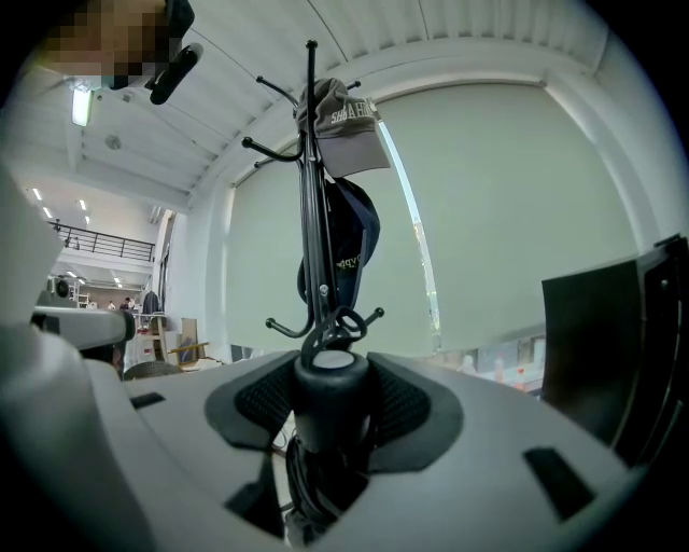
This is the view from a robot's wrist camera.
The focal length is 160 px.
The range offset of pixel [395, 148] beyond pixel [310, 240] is 0.598 meters.
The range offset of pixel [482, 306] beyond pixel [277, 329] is 0.302 meters.
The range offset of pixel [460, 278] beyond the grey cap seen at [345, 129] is 0.436 meters.
